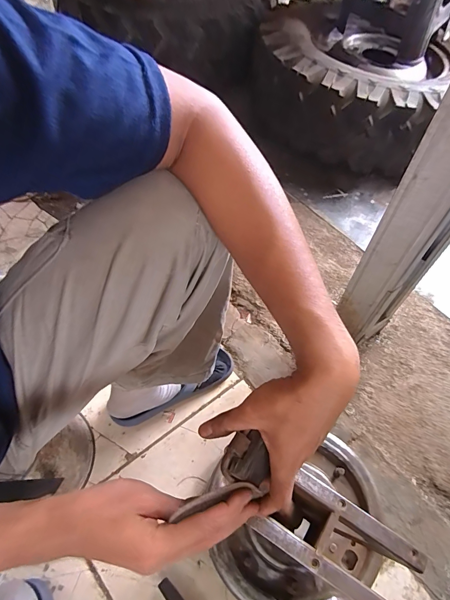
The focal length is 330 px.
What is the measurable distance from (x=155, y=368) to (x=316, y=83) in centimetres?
92.2

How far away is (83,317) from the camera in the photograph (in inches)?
12.47

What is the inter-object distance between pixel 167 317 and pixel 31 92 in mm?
184

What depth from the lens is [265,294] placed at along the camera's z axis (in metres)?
0.274

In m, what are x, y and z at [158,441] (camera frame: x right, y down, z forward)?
(-0.127, 0.278, 0.597)

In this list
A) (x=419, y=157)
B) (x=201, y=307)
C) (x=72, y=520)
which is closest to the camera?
(x=72, y=520)

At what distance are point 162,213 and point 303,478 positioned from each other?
37.7 cm

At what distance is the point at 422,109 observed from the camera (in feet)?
3.149

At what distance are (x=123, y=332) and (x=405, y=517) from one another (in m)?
0.590

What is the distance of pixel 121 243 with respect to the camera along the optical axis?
290mm

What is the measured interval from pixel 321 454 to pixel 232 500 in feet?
1.303

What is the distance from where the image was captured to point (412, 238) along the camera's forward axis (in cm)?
49.2

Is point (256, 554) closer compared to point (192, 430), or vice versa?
point (256, 554)

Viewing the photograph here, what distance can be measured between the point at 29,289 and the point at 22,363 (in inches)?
3.22

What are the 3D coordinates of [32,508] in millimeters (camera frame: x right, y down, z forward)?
(-147, 163, 234)

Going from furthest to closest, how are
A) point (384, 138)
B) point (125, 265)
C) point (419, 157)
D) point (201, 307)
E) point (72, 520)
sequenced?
point (384, 138), point (419, 157), point (201, 307), point (125, 265), point (72, 520)

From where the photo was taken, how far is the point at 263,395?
0.816 feet

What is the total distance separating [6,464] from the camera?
363 mm

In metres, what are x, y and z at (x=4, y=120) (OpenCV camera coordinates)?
(-0.119, -0.091, 0.206)

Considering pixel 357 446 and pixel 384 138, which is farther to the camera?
pixel 384 138

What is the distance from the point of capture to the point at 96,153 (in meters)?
0.248

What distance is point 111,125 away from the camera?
0.785 ft
